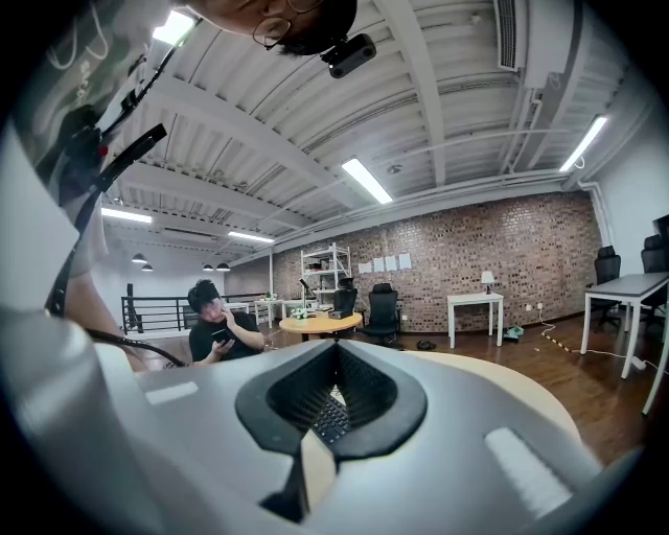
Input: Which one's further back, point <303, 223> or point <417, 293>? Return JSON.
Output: {"answer": "point <303, 223>"}
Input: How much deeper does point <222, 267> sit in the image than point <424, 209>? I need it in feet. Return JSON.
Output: {"answer_ft": 6.2}
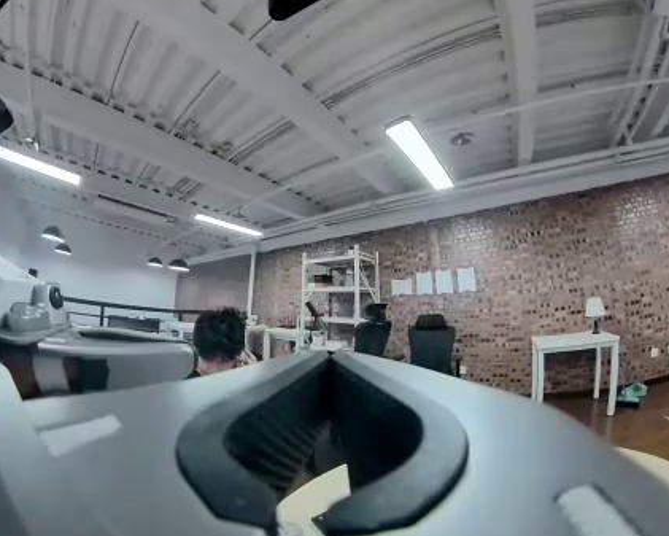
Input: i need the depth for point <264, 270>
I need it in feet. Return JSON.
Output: {"answer_ft": 16.5}
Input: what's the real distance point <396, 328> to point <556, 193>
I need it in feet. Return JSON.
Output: {"answer_ft": 8.7}
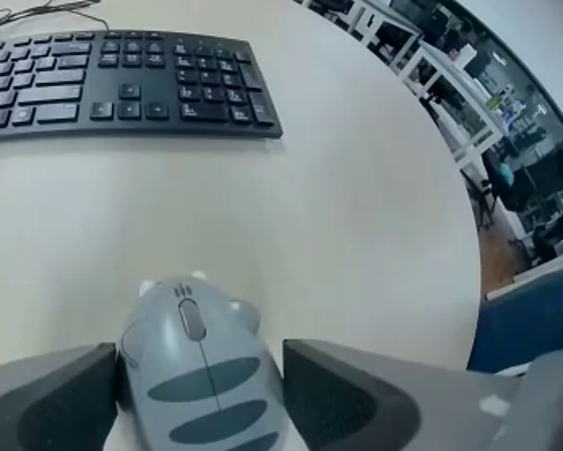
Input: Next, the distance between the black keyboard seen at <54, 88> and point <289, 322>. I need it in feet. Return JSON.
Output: {"answer_ft": 0.7}
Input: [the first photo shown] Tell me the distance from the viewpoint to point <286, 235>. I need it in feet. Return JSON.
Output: {"answer_ft": 13.6}
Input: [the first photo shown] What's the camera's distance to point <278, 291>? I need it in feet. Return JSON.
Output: {"answer_ft": 16.1}
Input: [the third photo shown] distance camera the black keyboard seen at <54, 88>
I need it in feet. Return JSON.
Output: {"answer_ft": 0.4}
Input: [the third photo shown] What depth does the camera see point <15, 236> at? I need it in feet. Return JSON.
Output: {"answer_ft": 0.3}
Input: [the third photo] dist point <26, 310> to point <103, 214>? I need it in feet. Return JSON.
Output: {"answer_ft": 0.2}
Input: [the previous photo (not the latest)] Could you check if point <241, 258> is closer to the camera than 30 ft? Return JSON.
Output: {"answer": true}
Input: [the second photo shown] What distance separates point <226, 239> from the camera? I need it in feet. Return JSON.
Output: {"answer_ft": 16.7}
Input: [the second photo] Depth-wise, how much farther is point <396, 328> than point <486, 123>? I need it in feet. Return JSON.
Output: {"answer_ft": 4.3}
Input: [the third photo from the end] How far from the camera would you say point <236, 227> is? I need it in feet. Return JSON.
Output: {"answer_ft": 14.0}
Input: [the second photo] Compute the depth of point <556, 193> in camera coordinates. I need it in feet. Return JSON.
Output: {"answer_ft": 7.1}
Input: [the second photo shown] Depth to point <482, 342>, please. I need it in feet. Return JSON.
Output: {"answer_ft": 8.5}
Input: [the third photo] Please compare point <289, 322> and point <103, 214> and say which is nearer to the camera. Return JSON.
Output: {"answer": "point <103, 214>"}
